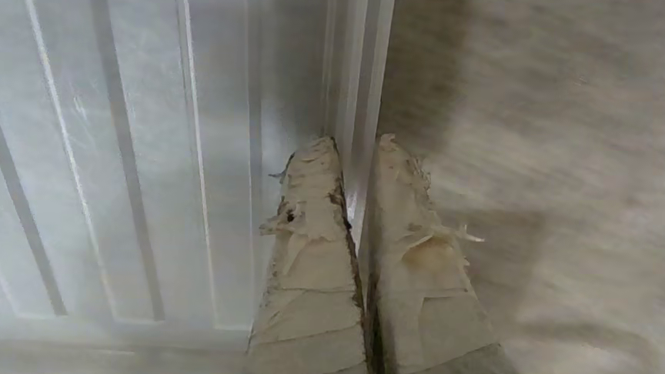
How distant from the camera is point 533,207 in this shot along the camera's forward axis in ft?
0.474

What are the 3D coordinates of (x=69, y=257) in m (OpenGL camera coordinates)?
(-0.098, -0.026, -0.180)

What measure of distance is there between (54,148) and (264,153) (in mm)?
67

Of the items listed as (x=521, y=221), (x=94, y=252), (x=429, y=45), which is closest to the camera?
(x=429, y=45)

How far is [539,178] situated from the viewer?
0.139 meters

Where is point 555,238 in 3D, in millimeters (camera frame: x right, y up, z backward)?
(67, -16, -152)

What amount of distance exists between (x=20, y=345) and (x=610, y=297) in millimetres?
226

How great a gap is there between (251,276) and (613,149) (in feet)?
0.409

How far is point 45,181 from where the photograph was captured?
0.523 feet

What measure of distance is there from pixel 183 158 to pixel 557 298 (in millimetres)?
130

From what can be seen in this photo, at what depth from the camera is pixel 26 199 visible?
0.164 m

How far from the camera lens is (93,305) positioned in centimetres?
19.3

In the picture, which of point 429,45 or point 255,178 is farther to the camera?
point 255,178

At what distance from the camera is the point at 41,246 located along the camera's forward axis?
0.177 m

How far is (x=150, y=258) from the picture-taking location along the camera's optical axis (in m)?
0.180

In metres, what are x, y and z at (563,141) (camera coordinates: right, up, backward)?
(0.061, 0.012, -0.133)

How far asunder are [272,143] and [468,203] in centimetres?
6.0

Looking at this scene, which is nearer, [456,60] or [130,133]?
[456,60]

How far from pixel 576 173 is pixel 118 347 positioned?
184 millimetres

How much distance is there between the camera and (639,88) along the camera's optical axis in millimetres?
126

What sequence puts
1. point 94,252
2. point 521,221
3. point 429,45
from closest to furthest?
point 429,45
point 521,221
point 94,252

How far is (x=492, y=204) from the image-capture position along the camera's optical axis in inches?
5.65
